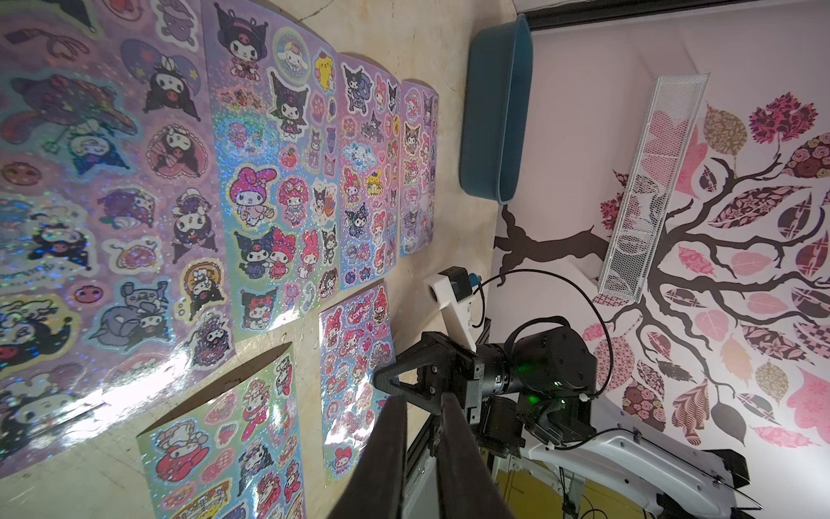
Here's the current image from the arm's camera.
Q1. So is the dark teal storage box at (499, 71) left of the fingers, or right of them?
A1. Right

Q2. up or down in the cam view to aim at the dark teal storage box
A2. Up

